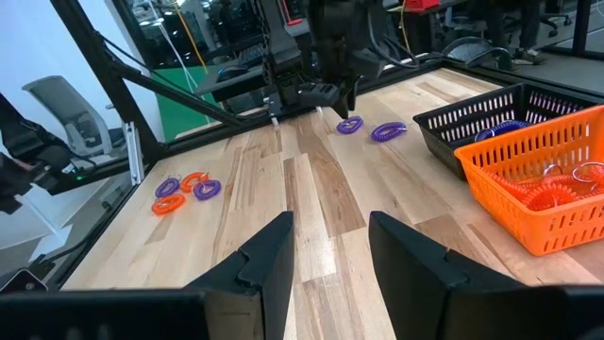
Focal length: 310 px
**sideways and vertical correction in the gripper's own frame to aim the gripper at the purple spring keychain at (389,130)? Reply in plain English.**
Shift 12.4cm to the right and 6.0cm down.

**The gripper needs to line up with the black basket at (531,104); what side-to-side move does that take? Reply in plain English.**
Looks like 27.4cm to the right.

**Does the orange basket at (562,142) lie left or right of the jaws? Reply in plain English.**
Hmm, right.

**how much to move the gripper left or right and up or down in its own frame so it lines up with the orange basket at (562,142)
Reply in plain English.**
Go 24.5cm to the right and 2.4cm down.

